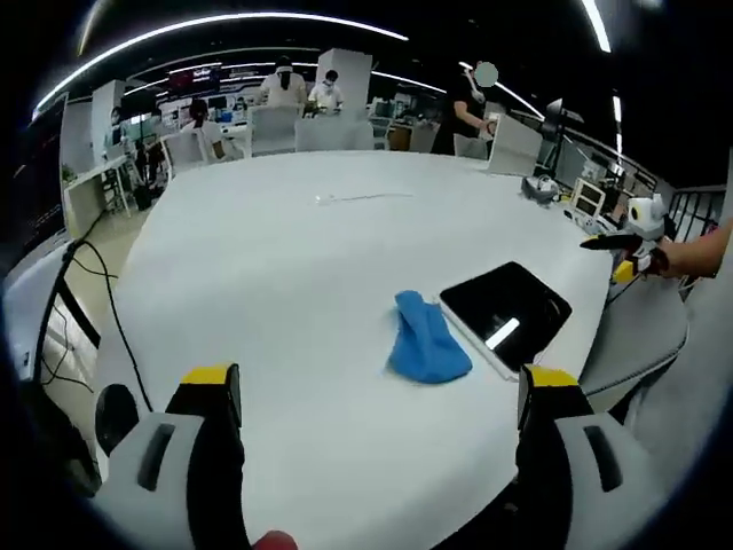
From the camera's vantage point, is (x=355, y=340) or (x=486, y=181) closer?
(x=355, y=340)

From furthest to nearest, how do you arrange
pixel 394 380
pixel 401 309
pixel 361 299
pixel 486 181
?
pixel 486 181
pixel 361 299
pixel 401 309
pixel 394 380

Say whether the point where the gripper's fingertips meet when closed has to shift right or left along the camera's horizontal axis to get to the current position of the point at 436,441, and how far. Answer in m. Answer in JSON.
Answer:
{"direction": "right", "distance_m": 0.057}

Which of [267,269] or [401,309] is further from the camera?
[267,269]

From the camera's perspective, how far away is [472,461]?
0.514 feet

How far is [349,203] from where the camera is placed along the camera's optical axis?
22.23 inches

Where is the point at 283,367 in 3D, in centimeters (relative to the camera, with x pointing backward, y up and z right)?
(-21.9, -9.7, -9.4)

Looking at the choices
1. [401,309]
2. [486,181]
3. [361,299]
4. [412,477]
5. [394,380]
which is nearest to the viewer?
[412,477]

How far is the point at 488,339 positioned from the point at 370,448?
0.635 ft

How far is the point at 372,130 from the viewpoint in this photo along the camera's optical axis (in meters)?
1.181

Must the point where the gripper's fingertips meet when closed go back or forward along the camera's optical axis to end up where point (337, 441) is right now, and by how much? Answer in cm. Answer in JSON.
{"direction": "forward", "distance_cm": 4.3}

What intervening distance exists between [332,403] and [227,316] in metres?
0.167

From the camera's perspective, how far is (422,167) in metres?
1.014

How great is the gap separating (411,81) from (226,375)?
5739mm

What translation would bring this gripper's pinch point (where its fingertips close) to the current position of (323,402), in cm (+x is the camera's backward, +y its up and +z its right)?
(-7.2, -7.0, -4.6)

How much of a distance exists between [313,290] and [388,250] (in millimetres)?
158

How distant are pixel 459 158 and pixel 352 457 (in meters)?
1.744

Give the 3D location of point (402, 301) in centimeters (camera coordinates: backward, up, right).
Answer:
(-28.8, -3.7, 3.1)

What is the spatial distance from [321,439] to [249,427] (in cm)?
6.6

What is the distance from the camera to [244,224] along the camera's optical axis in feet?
1.421

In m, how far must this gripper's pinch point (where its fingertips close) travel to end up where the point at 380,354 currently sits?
0.131

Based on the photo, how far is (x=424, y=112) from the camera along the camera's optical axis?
4.189 metres

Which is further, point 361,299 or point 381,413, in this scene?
point 361,299

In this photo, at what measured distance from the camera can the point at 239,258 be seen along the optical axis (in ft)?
1.130

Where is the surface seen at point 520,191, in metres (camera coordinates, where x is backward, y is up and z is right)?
(-1.040, 0.405, 0.737)

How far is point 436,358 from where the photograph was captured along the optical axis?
245mm

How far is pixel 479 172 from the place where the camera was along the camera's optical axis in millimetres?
1208
